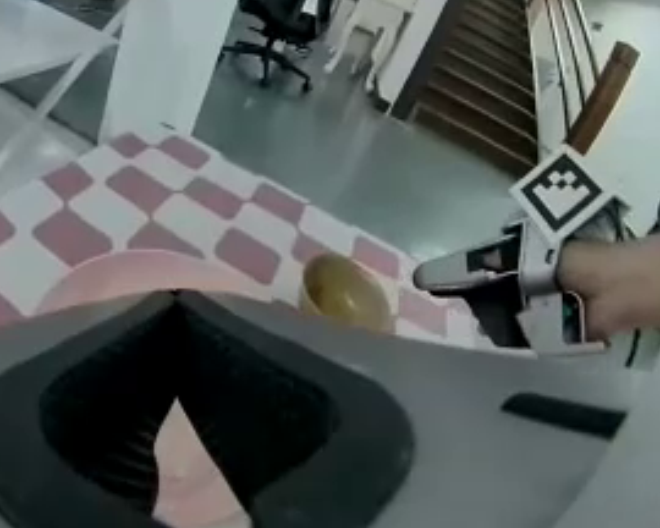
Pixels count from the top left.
camera range to the surface at (x=284, y=23): 1.75 m.
the surface at (x=226, y=128) or the surface at (x=125, y=35) in front: The surface at (x=125, y=35).
the surface at (x=507, y=157) depth estimate: 2.91 m.
the surface at (x=333, y=72) distance from lens: 2.90 m.
far object the surface at (x=6, y=135) vs the surface at (x=11, y=30): The surface at (x=6, y=135).
